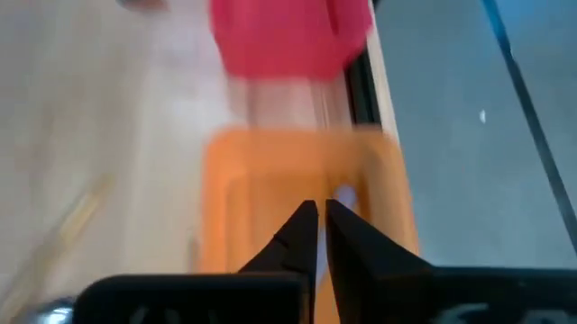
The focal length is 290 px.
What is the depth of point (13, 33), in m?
0.25
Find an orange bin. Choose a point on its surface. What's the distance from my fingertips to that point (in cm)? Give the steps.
Where the fingertips would meet: pixel (322, 212), depth ~ 10.9 cm
Orange bin: pixel (273, 167), depth ~ 23.9 cm
Ahead = object depth - fingertip depth = 23.9 - 10.9 = 13.0 cm
Right of the fingertips ~ -2.7 cm
Down from the fingertips ~ -1.4 cm
Total distance = sqrt(ahead**2 + right**2 + down**2) = sqrt(13.0**2 + (-2.7)**2 + (-1.4)**2) = 13.4 cm
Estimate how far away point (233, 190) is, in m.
0.24
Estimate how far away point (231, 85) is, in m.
0.27
